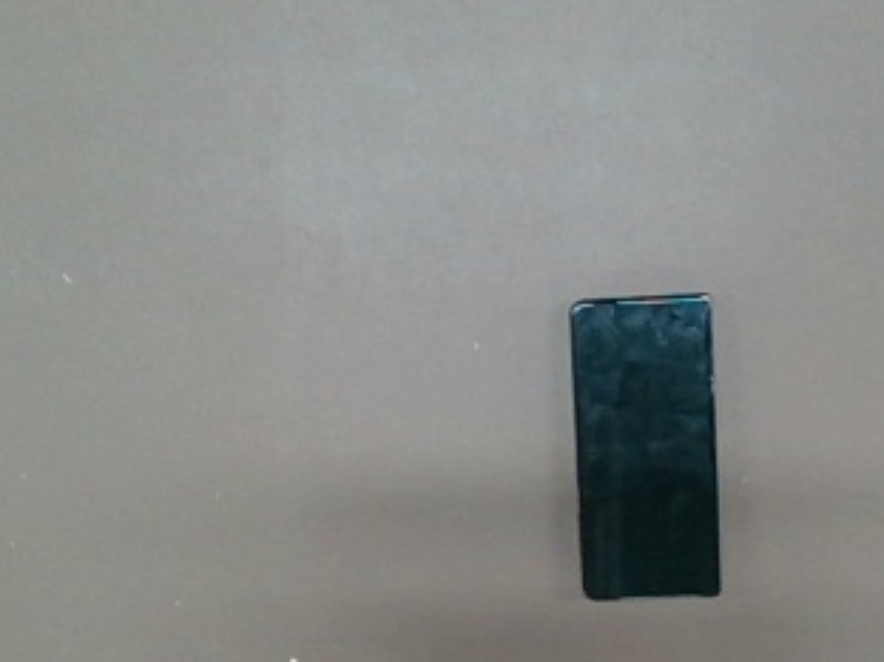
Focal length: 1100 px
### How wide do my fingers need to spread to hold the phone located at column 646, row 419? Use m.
I'd put it at 0.070 metres.

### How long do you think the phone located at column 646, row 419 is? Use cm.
15.3 centimetres end to end.

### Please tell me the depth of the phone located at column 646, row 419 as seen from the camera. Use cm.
The phone located at column 646, row 419 sits about 56.1 centimetres away.

